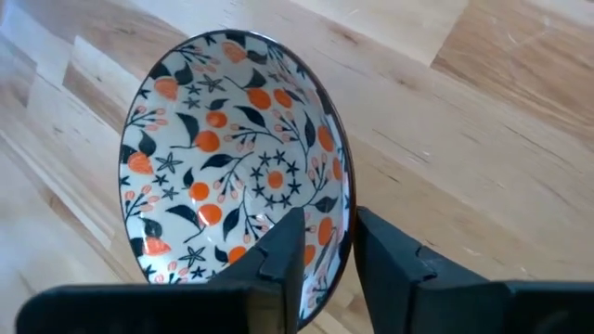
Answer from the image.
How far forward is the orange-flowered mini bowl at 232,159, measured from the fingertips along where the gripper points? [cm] About 5.0 cm along the axis.
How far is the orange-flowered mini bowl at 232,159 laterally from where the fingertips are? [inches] I'd say 1.8 in left.
